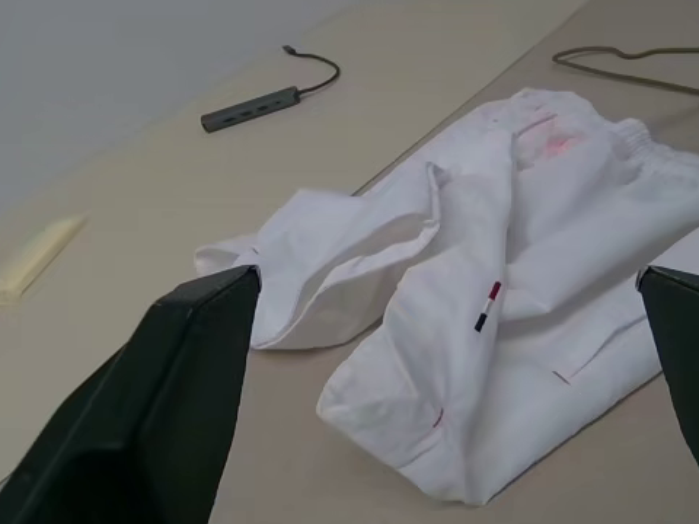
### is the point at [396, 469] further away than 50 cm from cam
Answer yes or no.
No

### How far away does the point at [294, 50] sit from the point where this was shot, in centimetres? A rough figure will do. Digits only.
85

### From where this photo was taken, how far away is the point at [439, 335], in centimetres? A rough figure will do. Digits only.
29

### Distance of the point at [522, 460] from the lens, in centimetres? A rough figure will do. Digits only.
26

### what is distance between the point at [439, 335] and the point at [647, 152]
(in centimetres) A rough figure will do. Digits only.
22

